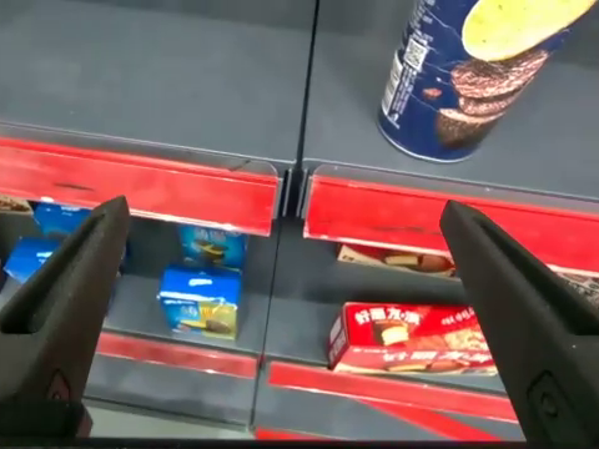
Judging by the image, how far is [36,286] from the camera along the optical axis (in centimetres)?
8.0

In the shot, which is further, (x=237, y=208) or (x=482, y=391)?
(x=482, y=391)

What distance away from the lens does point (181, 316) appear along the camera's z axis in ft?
1.645

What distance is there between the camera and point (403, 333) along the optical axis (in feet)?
1.618

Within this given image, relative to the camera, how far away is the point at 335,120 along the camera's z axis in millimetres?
255

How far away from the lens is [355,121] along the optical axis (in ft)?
0.843

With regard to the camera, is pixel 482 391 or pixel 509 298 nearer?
pixel 509 298

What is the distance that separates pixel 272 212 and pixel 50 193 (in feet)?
0.451

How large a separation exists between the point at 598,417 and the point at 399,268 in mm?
587

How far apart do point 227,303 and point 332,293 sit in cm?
20.3

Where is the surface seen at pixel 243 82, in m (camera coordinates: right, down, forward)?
(-0.037, -0.093, 0.266)

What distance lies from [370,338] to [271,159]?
31.9 centimetres

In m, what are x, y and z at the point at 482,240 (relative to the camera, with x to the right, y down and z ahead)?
(0.045, 0.004, 0.107)

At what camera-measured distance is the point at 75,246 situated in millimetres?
92

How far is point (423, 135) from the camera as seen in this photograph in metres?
0.232

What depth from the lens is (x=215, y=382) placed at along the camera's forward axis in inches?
30.94

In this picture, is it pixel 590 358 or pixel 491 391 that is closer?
pixel 590 358

